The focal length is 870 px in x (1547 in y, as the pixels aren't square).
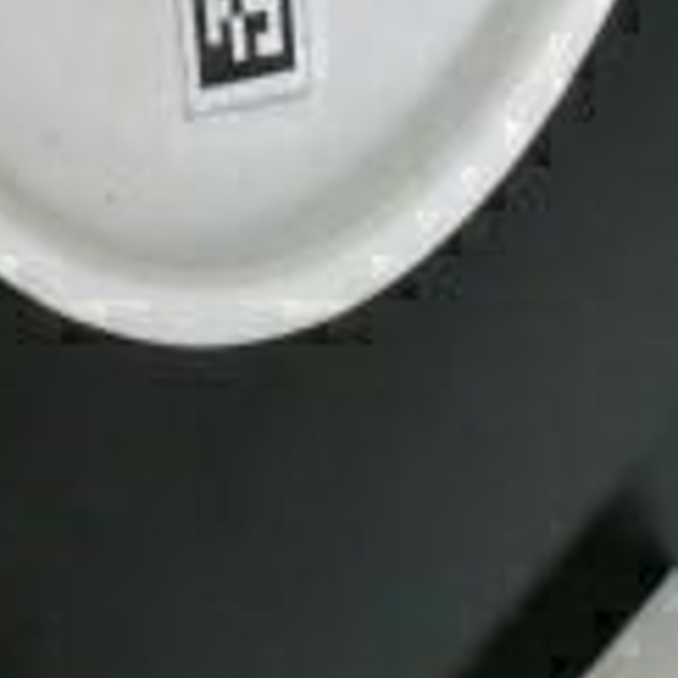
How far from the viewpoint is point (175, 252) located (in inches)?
7.04

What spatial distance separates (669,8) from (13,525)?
154 millimetres

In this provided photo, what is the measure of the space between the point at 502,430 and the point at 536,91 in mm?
43

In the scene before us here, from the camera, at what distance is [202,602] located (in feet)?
0.652

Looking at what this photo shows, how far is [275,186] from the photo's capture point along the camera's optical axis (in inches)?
7.14

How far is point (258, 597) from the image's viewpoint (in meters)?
0.200

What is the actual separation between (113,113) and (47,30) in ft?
0.052

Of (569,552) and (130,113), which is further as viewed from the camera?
(569,552)

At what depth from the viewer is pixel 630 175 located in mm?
193

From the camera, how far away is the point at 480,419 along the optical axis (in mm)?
198

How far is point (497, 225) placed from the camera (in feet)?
0.630

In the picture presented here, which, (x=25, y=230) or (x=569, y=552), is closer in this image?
(x=25, y=230)

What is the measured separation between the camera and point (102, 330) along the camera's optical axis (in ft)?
0.615

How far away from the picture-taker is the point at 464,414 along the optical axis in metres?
0.197

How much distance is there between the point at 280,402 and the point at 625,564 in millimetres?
83

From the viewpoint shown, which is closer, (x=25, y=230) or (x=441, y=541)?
(x=25, y=230)

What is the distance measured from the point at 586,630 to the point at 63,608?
4.77 inches

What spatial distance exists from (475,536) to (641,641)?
3.8 centimetres

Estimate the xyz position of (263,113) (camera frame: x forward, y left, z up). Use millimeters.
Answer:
(180, 15, 26)

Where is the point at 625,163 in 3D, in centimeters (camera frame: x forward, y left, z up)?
(19.3, -6.1, 2.1)

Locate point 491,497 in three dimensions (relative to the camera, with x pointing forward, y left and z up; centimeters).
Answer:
(20.1, -3.5, -2.0)
